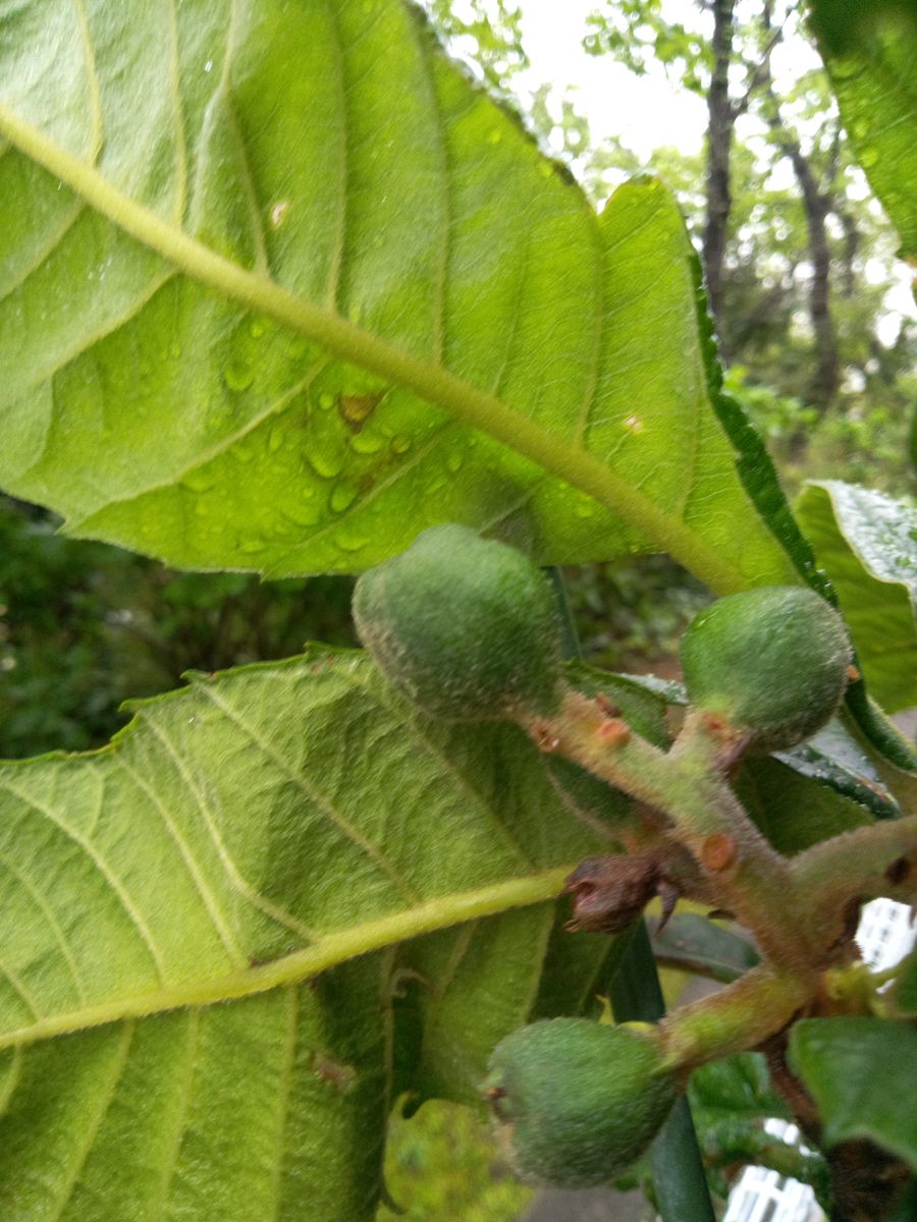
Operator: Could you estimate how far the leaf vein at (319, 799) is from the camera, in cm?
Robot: I'd say 16.7 centimeters.
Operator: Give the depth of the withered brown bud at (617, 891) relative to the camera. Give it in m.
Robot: The depth is 0.145 meters.
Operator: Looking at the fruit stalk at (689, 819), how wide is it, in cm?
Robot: 0.7 centimeters, roughly.
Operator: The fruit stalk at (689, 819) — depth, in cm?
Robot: It's 13.5 centimeters away.
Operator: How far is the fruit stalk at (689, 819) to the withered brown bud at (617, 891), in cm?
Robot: Approximately 1.4 centimeters.
